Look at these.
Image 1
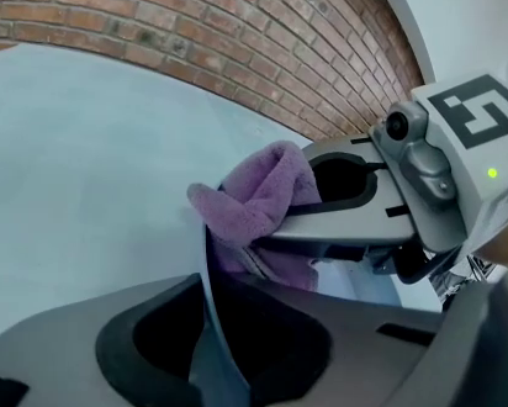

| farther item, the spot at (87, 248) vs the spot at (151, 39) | the spot at (151, 39) |
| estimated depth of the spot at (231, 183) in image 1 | 4.6 inches |
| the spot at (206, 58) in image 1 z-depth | 16.9 inches |
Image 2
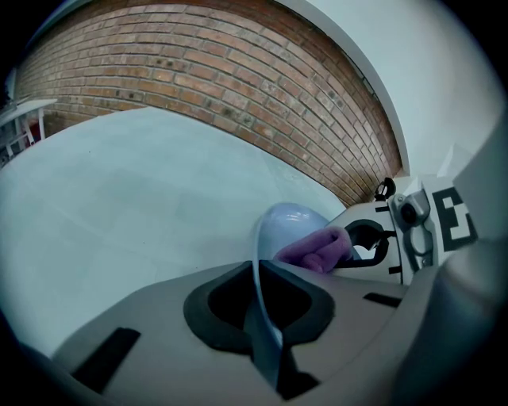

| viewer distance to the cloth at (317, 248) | 3.8 inches |
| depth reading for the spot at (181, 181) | 6.2 inches |
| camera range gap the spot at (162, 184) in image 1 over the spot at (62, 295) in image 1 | 3.8 inches |
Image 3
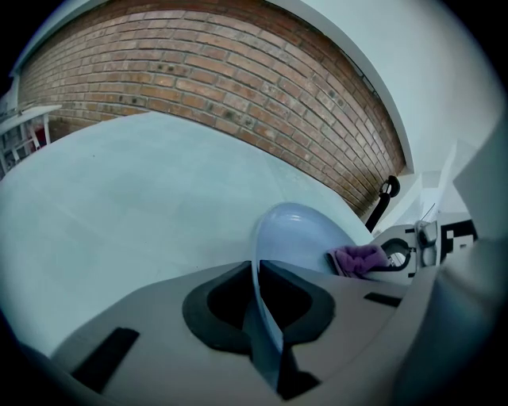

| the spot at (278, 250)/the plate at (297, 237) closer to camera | the spot at (278, 250) |
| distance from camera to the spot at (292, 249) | 6.2 inches |
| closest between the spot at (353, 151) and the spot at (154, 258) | the spot at (154, 258) |
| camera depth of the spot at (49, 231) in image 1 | 2.8 inches |
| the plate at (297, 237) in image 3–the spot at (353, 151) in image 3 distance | 31.7 inches |
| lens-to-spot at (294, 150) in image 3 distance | 23.2 inches |
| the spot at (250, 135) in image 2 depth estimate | 20.5 inches |
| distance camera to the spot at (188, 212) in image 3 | 5.3 inches |
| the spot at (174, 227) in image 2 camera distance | 4.3 inches |
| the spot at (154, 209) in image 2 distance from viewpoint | 4.3 inches |
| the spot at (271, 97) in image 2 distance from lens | 16.5 inches |
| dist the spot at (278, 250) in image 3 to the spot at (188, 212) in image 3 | 4.9 inches |
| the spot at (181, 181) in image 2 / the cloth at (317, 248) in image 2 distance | 7.4 inches |
